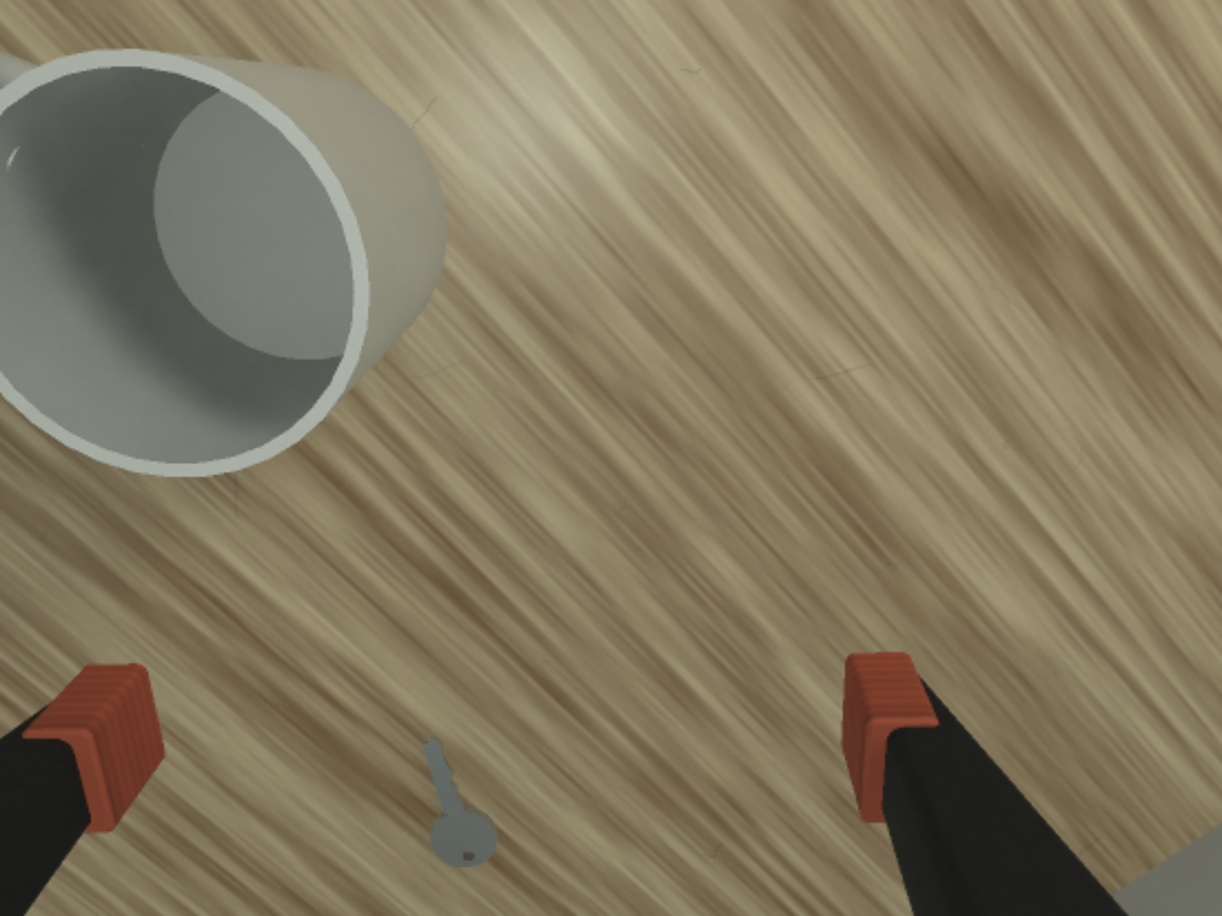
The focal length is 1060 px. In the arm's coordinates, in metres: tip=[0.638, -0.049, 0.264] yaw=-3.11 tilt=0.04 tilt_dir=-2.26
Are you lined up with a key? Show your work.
Key: at (455, 817)
Spot straight below the gripper: (571, 355)
Gap right in the picture ≈ -0.046 m
Gap up in the picture ≈ -0.159 m
Picture right, in the arm's axes = (cos(yaw), sin(yaw)) = (cos(-3.11), sin(-3.11)) = (-1.000, -0.032)
Picture up, in the arm's axes = (-sin(yaw), cos(yaw)) = (0.032, -1.000)
Move = gap right * picture right + gap up * picture up = -0.046 * (-1.000, -0.032) + (-0.159) * (0.032, -1.000) = (0.041, 0.160) m
New position = tip + move = (0.638, -0.049) + (0.041, 0.160) = (0.679, 0.111) m
Length of the move = sqrt(0.041^2 + 0.160^2) = 0.165 m
Lined up (within 0.02 m)? 0.165 >= 0.02, so no
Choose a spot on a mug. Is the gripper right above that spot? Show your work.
Mug: at (171, 242)
Spot straight below the gripper: (571, 355)
Gap right in the picture ≈ -0.109 m
Gap up in the picture ≈ 0.035 m
Picture right, in the arm's axes = (cos(yaw), sin(yaw)) = (cos(-3.11), sin(-3.11)) = (-1.000, -0.032)
Picture up, in the arm's axes = (-sin(yaw), cos(yaw)) = (0.032, -1.000)
Move = gap right * picture right + gap up * picture up = -0.109 * (-1.000, -0.032) + 0.035 * (0.032, -1.000) = (0.110, -0.032) m
New position = tip + move = (0.638, -0.049) + (0.110, -0.032) = (0.748, -0.081) m
Length of the move = sqrt(0.110^2 + (-0.032)^2) = 0.115 m
Lined up (within 0.02 m)? 0.115 >= 0.02, so no
